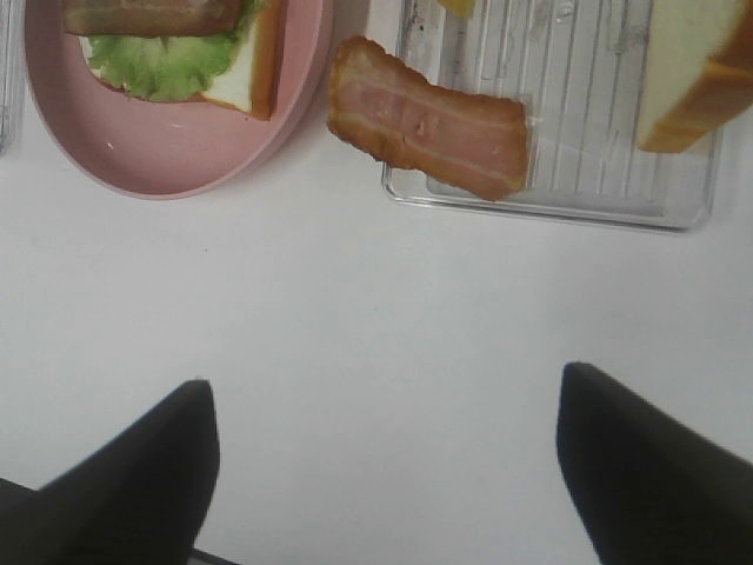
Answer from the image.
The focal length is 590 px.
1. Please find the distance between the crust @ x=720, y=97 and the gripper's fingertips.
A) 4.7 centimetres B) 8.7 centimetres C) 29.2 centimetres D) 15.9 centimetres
D)
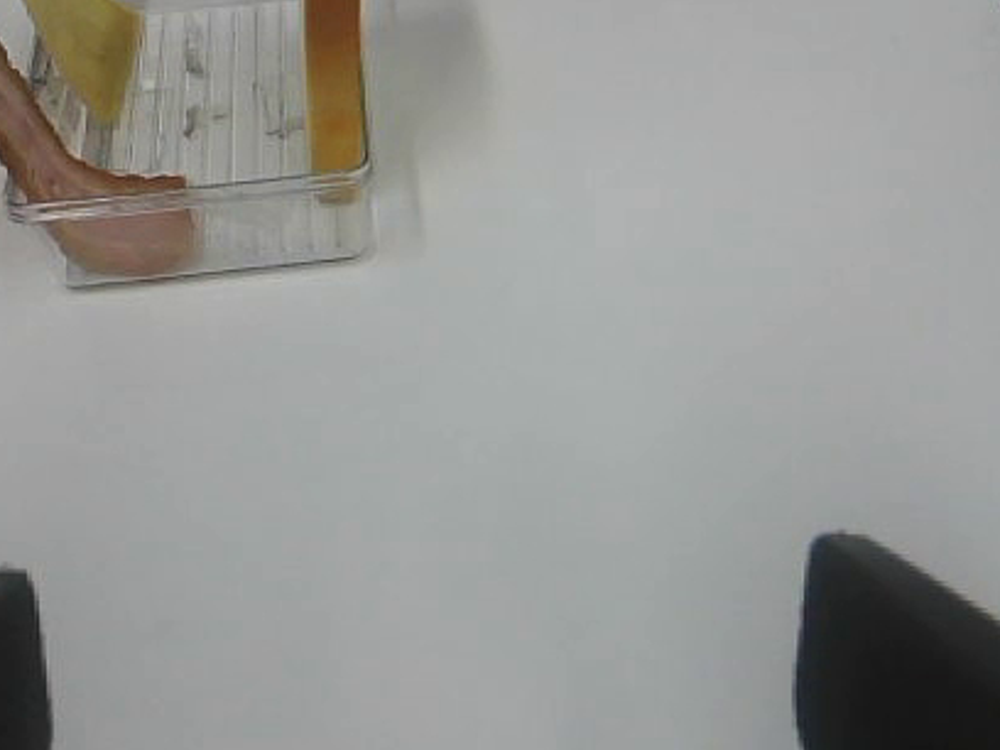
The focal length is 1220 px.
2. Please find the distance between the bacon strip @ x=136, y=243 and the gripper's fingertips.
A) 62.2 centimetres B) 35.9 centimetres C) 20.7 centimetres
B)
